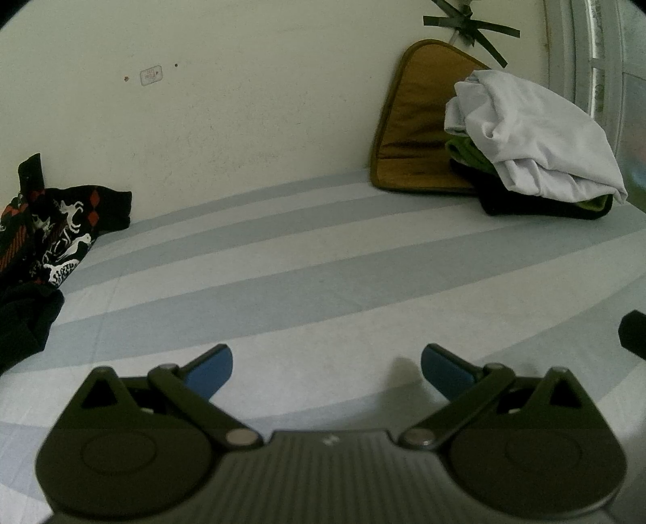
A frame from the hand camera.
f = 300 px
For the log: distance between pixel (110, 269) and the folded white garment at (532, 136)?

49.6 cm

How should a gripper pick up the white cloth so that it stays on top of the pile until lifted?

Pinch a top fold and lift straight up

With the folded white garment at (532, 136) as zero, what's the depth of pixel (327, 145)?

20.0 cm

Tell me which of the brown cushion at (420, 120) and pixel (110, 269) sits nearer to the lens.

Pixel (110, 269)

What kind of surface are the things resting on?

They are resting on a flat surface with a grey and white striped covering.

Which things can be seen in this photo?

A pile of cloth with white on top, a brown padded item, a dark patterned cloth, black tape on the wall and part of a window or door frame are in view.

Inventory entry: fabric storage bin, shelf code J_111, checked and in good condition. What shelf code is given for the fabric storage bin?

The shelf code for the fabric storage bin is J_111.

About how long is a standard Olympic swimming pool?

50 metres

